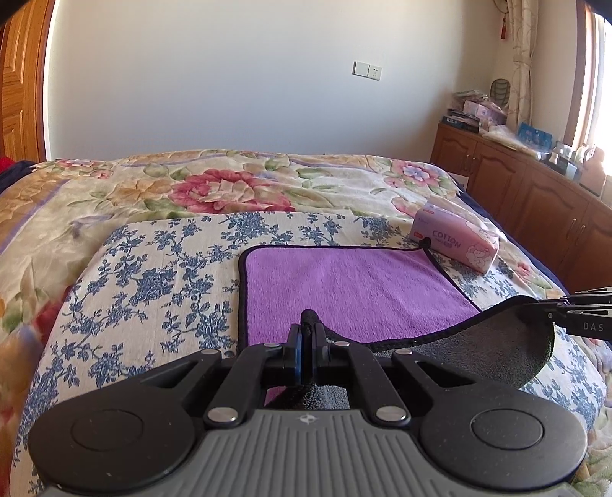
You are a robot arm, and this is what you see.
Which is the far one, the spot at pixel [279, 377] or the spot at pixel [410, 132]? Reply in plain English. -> The more distant is the spot at pixel [410, 132].
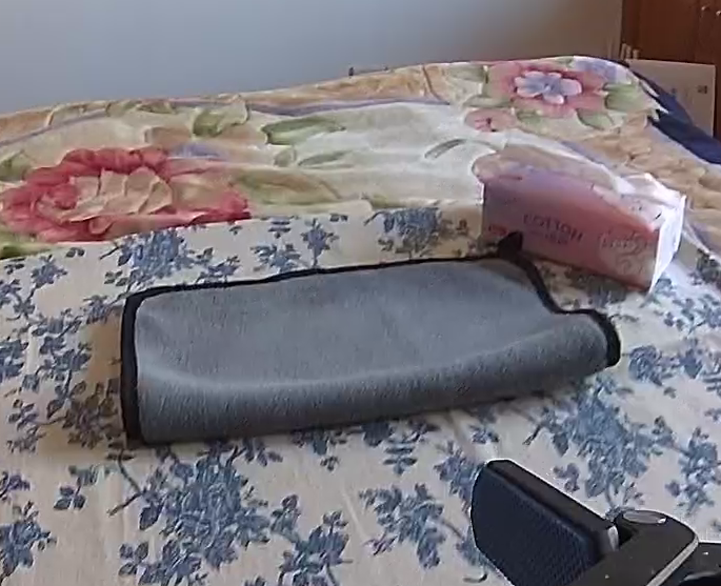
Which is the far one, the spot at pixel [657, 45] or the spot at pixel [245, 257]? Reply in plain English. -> The more distant is the spot at pixel [657, 45].
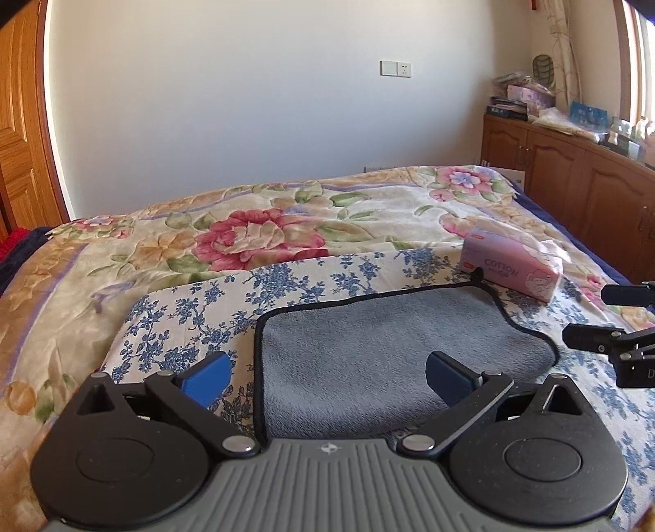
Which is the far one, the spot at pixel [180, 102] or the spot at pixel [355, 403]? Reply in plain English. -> The more distant is the spot at pixel [180, 102].
